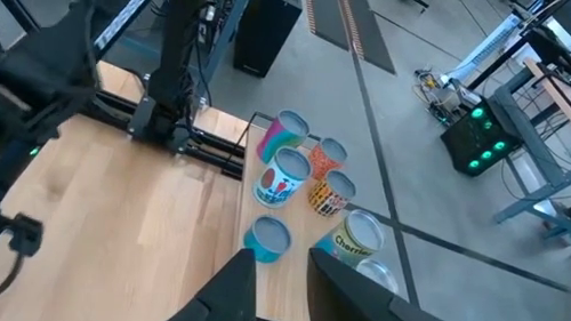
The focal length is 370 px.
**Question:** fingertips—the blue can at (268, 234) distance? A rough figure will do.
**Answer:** Approx. 17 in

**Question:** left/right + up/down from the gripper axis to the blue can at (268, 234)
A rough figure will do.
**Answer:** Right: 1 in, down: 7 in

